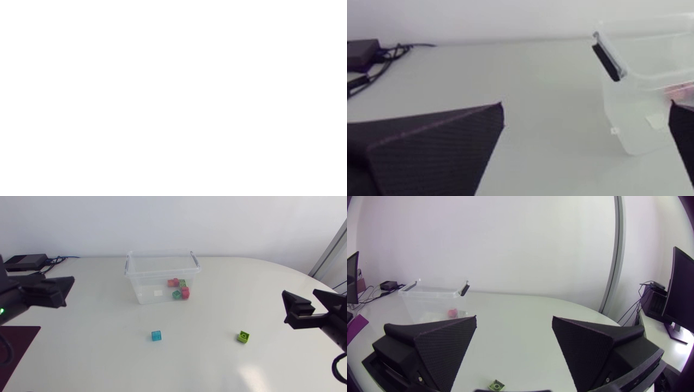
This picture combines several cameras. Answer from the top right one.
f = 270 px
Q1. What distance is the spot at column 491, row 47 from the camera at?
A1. approx. 0.793 metres

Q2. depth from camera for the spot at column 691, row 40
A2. approx. 0.485 metres

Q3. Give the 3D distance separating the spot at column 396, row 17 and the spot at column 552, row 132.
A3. approx. 0.628 metres

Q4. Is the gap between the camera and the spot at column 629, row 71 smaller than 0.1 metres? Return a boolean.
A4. false

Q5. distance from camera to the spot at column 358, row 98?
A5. approx. 0.645 metres

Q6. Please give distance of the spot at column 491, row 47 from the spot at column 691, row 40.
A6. approx. 0.543 metres

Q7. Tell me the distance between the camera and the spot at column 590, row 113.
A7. approx. 0.524 metres

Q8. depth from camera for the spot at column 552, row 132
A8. approx. 0.499 metres

